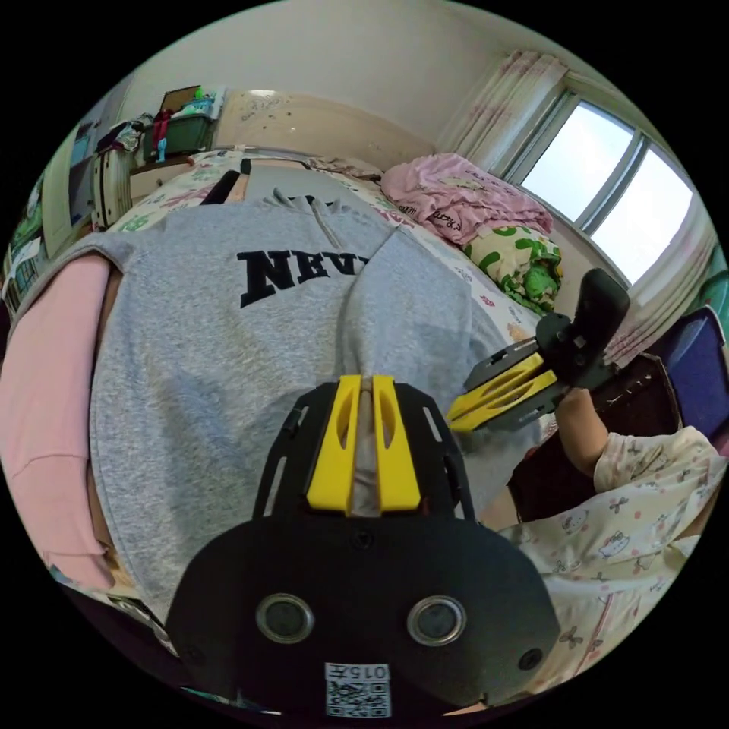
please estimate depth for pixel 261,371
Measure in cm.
Around 27.0 cm.
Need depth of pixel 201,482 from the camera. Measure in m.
Around 0.170 m.
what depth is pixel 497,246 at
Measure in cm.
Around 104.7 cm.
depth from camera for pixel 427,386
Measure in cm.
Around 36.8 cm.
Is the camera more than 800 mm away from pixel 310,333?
No.
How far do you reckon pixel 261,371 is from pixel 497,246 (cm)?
Around 146.2 cm.
